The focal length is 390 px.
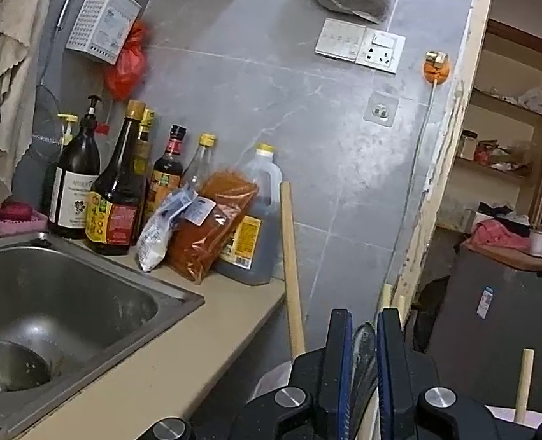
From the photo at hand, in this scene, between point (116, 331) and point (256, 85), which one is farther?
point (256, 85)

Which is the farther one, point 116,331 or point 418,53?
point 418,53

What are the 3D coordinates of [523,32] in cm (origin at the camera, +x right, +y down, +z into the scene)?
(132.1, -106.1, 163.1)

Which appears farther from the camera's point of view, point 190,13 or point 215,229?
point 190,13

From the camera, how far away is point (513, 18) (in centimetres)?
163.5

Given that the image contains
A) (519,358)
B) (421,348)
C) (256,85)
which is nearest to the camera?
(256,85)

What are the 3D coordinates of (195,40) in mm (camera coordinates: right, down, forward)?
(-183, -392, 797)

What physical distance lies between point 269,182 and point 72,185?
366mm

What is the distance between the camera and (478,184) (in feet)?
6.13

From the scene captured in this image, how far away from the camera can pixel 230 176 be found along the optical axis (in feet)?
2.38

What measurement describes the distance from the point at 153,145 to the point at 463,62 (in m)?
0.68

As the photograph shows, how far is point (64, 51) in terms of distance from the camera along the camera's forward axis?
64.3 centimetres

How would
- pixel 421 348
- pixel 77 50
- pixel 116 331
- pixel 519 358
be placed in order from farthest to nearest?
pixel 421 348 > pixel 519 358 > pixel 77 50 > pixel 116 331

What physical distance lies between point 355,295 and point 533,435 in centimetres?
71.4

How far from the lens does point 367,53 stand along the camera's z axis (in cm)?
70.7

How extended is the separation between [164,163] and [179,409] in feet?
1.79

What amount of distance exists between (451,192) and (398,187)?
137.8 cm

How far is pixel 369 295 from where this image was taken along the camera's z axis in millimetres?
750

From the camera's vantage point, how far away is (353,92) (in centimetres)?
72.5

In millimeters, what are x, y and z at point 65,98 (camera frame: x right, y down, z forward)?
(-433, -238, 695)

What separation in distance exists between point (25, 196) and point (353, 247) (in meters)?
0.66

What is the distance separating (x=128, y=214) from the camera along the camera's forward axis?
2.133ft

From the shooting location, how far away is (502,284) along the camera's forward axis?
102.1 centimetres
